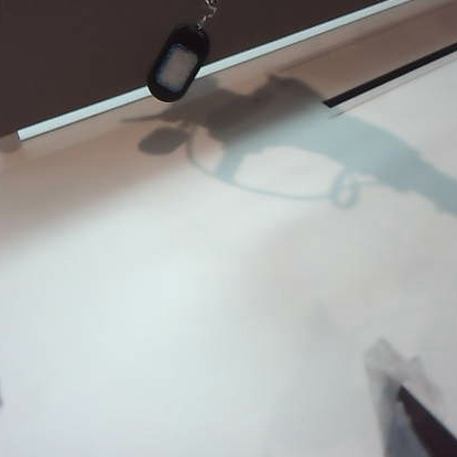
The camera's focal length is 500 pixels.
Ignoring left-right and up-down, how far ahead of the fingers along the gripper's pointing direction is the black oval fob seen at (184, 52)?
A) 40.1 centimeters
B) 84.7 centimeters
A
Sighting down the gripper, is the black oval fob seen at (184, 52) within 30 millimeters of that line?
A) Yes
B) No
B
